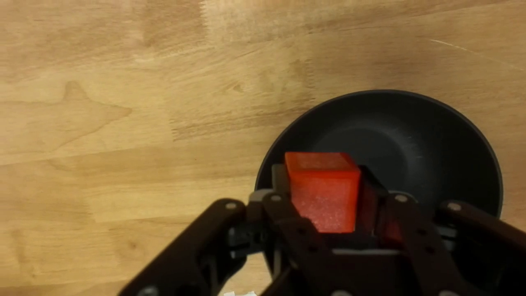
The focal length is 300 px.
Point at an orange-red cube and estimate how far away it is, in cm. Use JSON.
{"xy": [323, 202], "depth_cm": 15.2}
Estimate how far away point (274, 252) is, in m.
0.11
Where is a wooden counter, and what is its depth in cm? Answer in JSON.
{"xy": [123, 185], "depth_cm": 31.0}
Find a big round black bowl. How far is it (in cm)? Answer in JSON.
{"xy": [452, 160], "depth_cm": 23.0}
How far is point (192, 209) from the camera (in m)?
0.31
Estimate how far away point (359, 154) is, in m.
0.27
